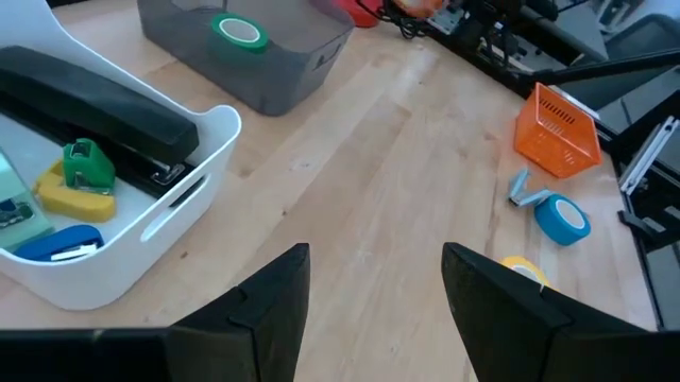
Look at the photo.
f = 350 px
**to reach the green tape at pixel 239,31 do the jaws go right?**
No.

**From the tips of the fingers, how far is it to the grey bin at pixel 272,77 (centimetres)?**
25.3 centimetres.

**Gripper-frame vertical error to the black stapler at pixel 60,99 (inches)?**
Up by 1.5 inches.

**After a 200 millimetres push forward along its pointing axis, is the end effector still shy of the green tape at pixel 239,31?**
Yes.

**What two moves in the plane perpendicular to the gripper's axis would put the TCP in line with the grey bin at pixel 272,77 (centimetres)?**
Left by 7.6 centimetres, then up by 4.8 centimetres.

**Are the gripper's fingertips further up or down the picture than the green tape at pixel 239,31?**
Down.

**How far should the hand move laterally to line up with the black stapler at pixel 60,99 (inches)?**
Left by 7.4 inches.

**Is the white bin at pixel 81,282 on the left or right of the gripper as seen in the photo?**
Left.

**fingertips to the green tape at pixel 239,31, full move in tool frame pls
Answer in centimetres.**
Left by 12.4 centimetres, then up by 9.6 centimetres, then forward by 31.7 centimetres.

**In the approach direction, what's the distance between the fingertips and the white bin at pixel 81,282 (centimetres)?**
4.0 centimetres.

